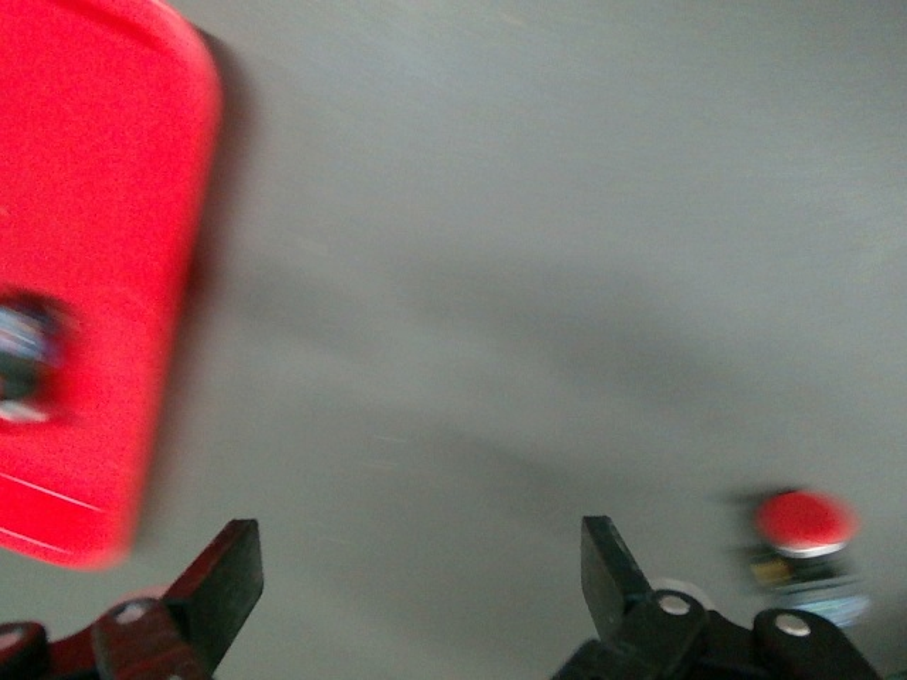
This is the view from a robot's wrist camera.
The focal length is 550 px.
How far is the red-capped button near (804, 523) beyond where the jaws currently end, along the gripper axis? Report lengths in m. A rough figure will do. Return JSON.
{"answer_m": 0.12}

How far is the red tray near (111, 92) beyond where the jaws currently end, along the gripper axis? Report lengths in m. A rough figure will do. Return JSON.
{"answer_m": 0.12}

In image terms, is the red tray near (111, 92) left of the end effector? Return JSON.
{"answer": true}

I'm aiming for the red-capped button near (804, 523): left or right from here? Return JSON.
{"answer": "right"}

